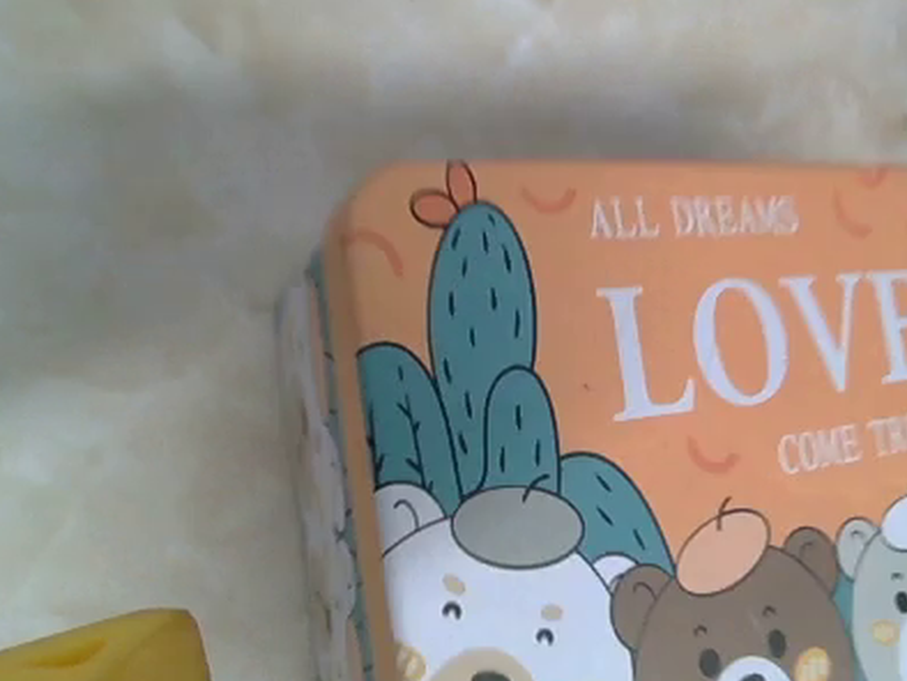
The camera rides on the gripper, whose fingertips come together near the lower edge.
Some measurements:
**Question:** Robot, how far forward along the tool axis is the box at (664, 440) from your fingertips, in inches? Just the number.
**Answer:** 2.8

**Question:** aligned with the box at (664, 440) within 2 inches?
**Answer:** yes

